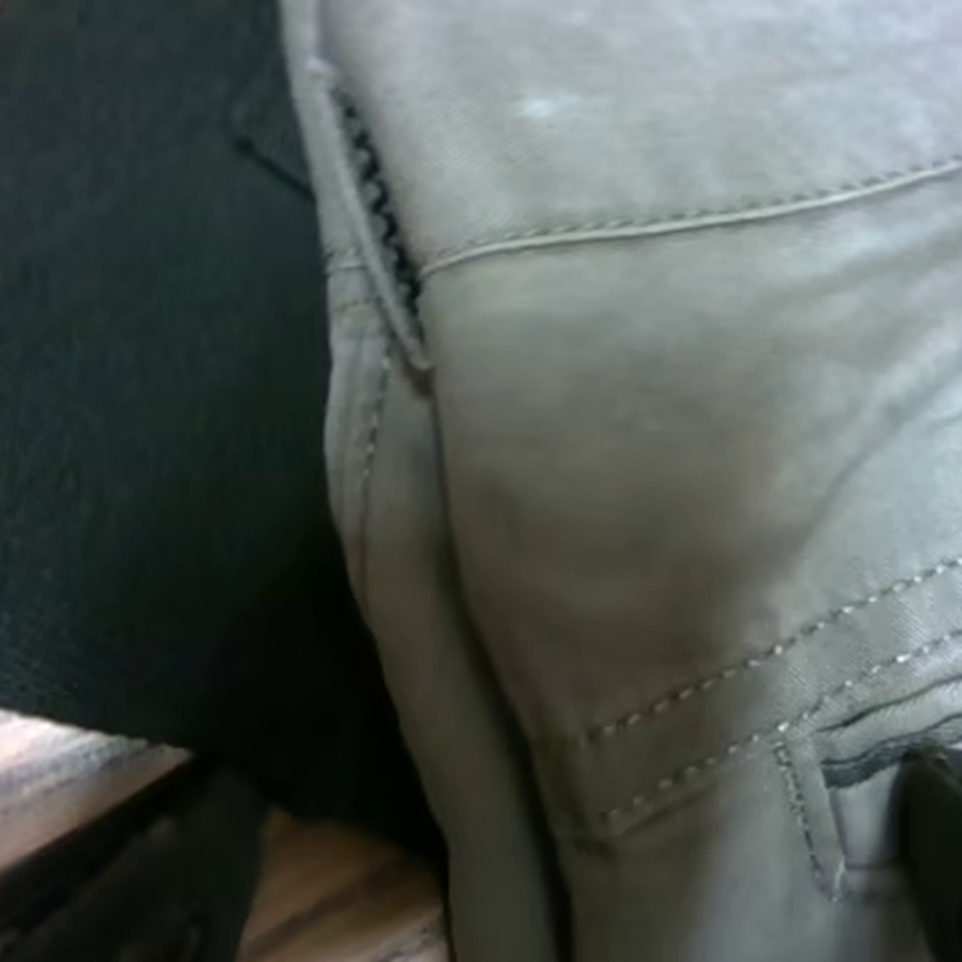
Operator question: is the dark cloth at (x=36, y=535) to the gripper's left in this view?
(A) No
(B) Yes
B
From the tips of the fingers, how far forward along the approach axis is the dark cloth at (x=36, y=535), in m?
0.013 m
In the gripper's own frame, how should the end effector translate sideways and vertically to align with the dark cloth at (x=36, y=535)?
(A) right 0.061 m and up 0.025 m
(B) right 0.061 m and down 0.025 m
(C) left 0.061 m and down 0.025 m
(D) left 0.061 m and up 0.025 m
D
